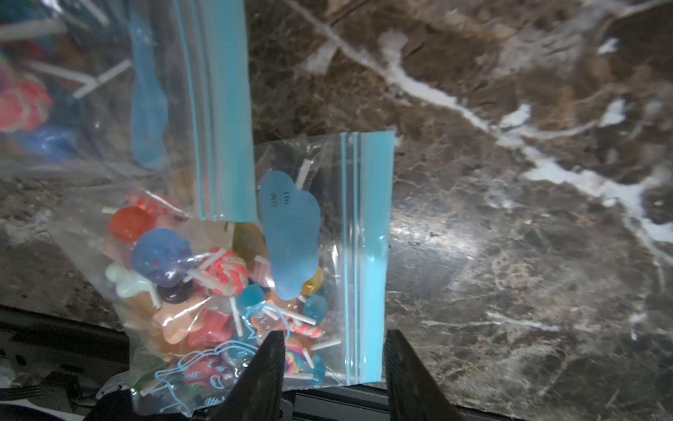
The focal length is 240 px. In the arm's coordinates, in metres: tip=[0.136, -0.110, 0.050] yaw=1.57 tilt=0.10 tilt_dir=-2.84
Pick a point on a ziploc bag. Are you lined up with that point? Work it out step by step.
Ziploc bag: pixel (291, 274)
Spot straight below the gripper: (335, 279)
Offset right in the picture ≈ -0.022 m
Offset up in the picture ≈ 0.013 m
Picture right, in the arm's axes = (cos(yaw), sin(yaw)) = (cos(1.57), sin(1.57)) = (0.001, 1.000)
Picture up, in the arm's axes = (-sin(yaw), cos(yaw)) = (-1.000, 0.001)
Move = offset right × picture right + offset up × picture up = -0.022 × (0.001, 1.000) + 0.013 × (-1.000, 0.001) = (-0.013, -0.022) m
Target = tip + move = (0.136, -0.110) + (-0.013, -0.022) = (0.123, -0.132) m
Length of the move = √((-0.013)² + (-0.022)²) = 0.026 m
Lined up (within 0.02 m)? 0.026 ≥ 0.02, so no
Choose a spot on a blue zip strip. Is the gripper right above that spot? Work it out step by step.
Blue zip strip: pixel (181, 21)
Spot straight below the gripper: (335, 279)
Offset right in the picture ≈ -0.050 m
Offset up in the picture ≈ 0.109 m
Picture right, in the arm's axes = (cos(yaw), sin(yaw)) = (cos(1.57), sin(1.57)) = (0.001, 1.000)
Picture up, in the arm's axes = (-sin(yaw), cos(yaw)) = (-1.000, 0.001)
Move = offset right × picture right + offset up × picture up = -0.050 × (0.001, 1.000) + 0.109 × (-1.000, 0.001) = (-0.109, -0.050) m
Target = tip + move = (0.136, -0.110) + (-0.109, -0.050) = (0.027, -0.160) m
Length of the move = √((-0.109)² + (-0.050)²) = 0.120 m
Lined up (within 0.02 m)? 0.120 ≥ 0.02, so no
